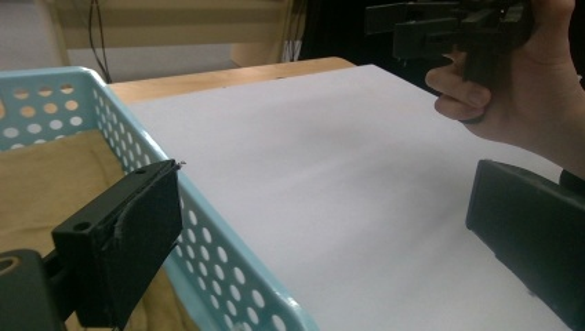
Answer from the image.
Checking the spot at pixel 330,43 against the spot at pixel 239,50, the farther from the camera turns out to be the spot at pixel 239,50.
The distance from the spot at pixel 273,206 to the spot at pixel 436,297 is 15.8cm.
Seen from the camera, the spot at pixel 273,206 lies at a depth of 28.8cm.
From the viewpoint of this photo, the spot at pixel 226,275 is 16.0cm away.
